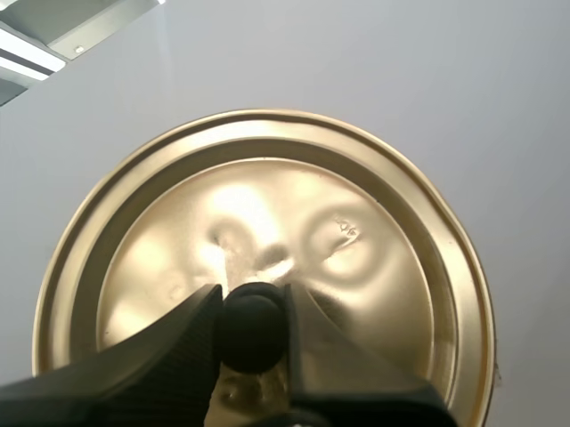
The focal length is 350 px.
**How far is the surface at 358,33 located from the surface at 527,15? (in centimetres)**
I'd say 12.8 cm.

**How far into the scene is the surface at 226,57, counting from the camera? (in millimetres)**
Estimated at 285 mm.

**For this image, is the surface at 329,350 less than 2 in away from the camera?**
nope

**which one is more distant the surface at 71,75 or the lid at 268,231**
The surface at 71,75, it's more distant.

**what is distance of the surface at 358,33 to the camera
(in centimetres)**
About 27.7 cm.

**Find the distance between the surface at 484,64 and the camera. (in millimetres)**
It's roughly 260 mm from the lens.

